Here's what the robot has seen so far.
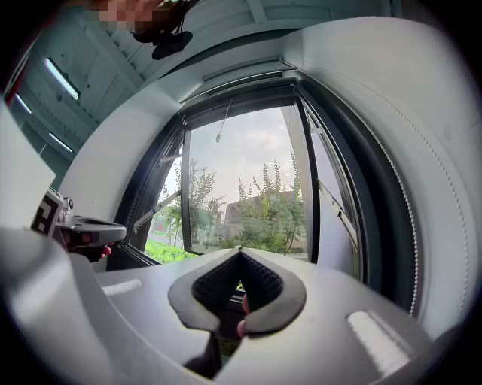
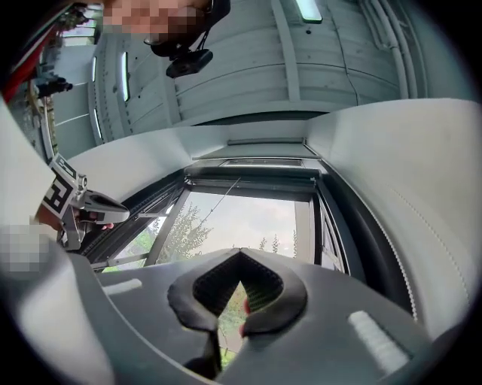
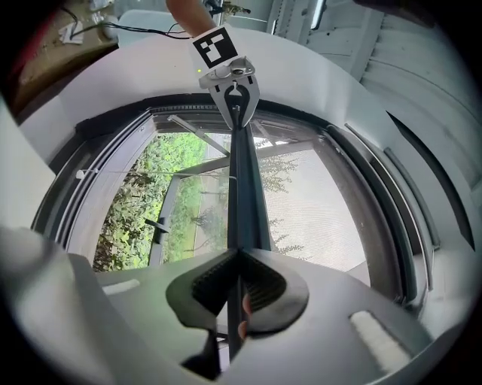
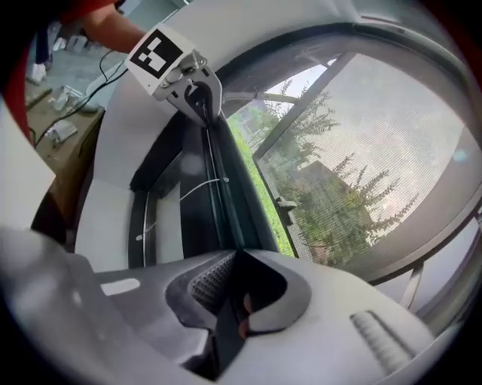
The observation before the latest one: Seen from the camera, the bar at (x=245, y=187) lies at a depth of 145 millimetres.
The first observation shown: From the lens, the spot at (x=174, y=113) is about 575 millimetres away.
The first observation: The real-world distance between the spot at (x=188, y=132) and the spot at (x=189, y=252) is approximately 736 millimetres.
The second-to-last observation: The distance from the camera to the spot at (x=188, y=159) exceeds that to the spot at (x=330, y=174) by 614 millimetres.
